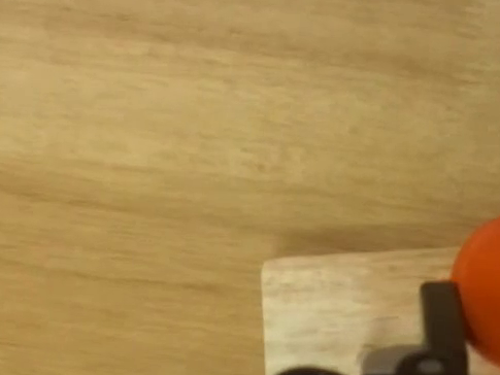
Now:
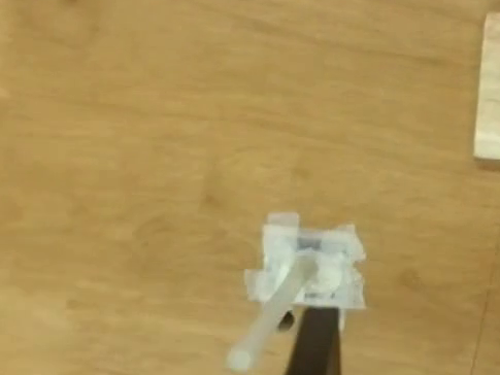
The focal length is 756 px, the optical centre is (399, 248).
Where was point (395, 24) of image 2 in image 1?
[153, 241]
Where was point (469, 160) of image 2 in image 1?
out of view
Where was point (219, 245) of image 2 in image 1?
out of view
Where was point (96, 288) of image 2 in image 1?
out of view
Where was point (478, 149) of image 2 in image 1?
out of view
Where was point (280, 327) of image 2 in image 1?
out of view
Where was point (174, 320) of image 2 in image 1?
out of view
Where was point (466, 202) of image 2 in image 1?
out of view
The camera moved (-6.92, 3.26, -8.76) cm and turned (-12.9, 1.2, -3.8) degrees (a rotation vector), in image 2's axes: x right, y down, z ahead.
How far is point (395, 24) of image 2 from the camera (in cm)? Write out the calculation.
Same point in image 1: (153, 241)
Lens distortion: small
Without the rotation = (153, 241) rotated by (12.9, -1.2, 3.8) degrees = (134, 49)
Shift in x = 134 - 395 = -261 px
Pixels from centre = 134 - 399 = -265 px
Depth = (focal length * move right - pixels from centre * move ahead) / shift = (756 * (-6.92) - (-265) * (-8.76)) / (-261) = (-5231.52 - 2321.4) / (-261) = -7552.92 / (-261) = 28.9 cm
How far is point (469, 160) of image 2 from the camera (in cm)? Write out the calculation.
Same point in image 1: out of view, so can't triangulate
Depth by eye: about 29.6 cm
